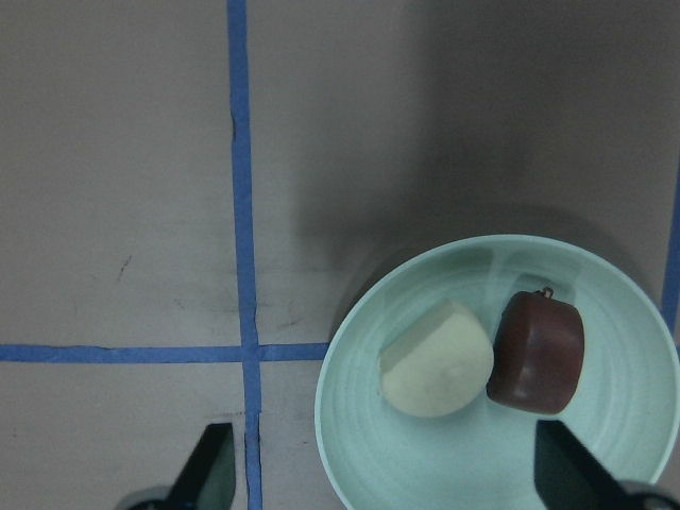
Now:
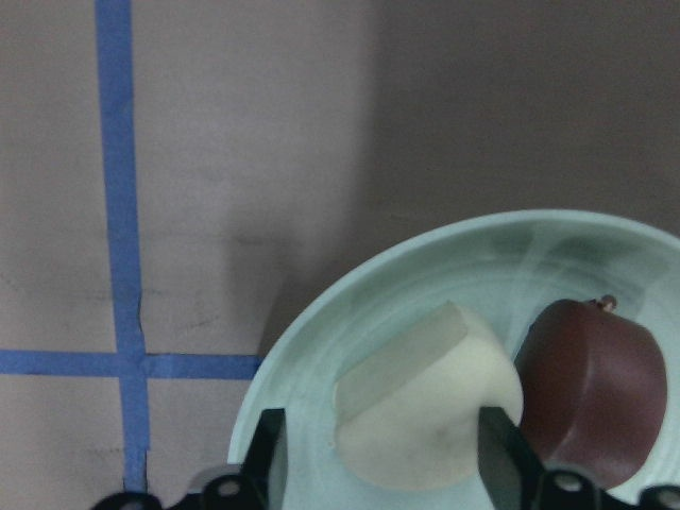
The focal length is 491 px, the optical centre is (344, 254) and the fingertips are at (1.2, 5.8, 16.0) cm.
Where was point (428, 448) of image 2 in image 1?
[437, 384]
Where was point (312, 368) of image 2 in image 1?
[363, 347]
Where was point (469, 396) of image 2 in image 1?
[458, 350]
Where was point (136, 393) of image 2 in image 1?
[253, 372]
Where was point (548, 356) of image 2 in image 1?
[511, 329]
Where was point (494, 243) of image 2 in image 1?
[470, 258]
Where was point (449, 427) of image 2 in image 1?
[449, 370]
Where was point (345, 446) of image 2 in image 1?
[387, 388]
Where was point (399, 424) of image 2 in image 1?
[418, 369]
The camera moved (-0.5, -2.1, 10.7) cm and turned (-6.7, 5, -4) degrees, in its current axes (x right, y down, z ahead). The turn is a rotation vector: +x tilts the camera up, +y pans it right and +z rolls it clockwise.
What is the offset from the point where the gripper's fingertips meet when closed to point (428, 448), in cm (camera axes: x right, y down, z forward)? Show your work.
Match in image 1: (437, 384)
Lens distortion: small
With the camera's turn undone = (437, 384) rotated by (6.7, -5, 4) degrees = (385, 327)
Parallax in y = 327 - 448 = -121 px
Pixels from centre = 327 - 254 = 73 px
Depth = (focal length * move down - pixels from centre * move ahead) / parallax = (491 * (-2.1) - 73 * 10.7) / (-121) = (-1031.1 - 781.1) / (-121) = -1812.2 / (-121) = 15.0 cm
Right of the camera = (x - centre x) * depth / focal length = (428 - 344) * 15.0 / 491 = 2.6 cm
Down from the camera = (y - centre y) * depth / focal length = (448 - 254) * 15.0 / 491 = 5.9 cm
From the fingertips = (right, down, depth) - fingertips = (2.6, 5.9, 15.0) - (1.2, 5.8, 16.0) = (1.4, 0.1, -1.0) cm
Is that point where the fingertips would close? yes
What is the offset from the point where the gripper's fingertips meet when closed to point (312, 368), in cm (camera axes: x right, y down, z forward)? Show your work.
Match in image 1: (363, 347)
Lens distortion: small
With the camera's turn undone = (363, 347) rotated by (6.7, -5, 4) degrees = (316, 288)
Parallax in y = 288 - 368 = -80 px
Pixels from centre = 288 - 254 = 34 px
Depth = (focal length * move down - pixels from centre * move ahead) / parallax = (491 * (-2.1) - 34 * 10.7) / (-80) = (-1031.1 - 363.8) / (-80) = -1394.9 / (-80) = 17.4 cm
Right of the camera = (x - centre x) * depth / focal length = (312 - 344) * 17.4 / 491 = -1.1 cm
Down from the camera = (y - centre y) * depth / focal length = (368 - 254) * 17.4 / 491 = 4.0 cm
From the fingertips = (right, down, depth) - fingertips = (-1.1, 4.0, 17.4) - (1.2, 5.8, 16.0) = (-2.3, -1.8, 1.4) cm
Is that point where the fingertips would close? no
